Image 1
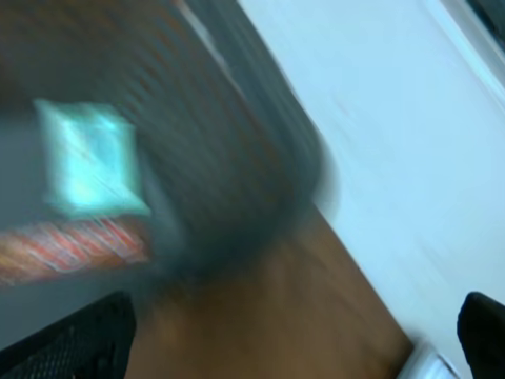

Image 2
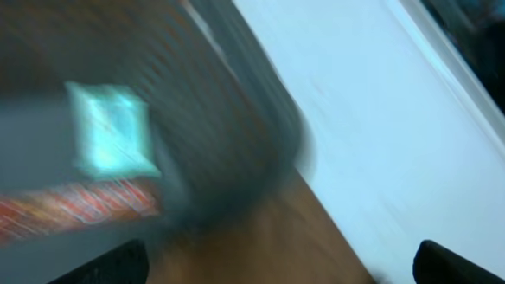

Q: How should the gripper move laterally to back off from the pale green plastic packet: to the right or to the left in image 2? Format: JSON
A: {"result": "right"}
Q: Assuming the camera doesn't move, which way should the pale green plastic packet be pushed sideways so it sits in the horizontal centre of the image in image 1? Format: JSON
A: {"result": "right"}
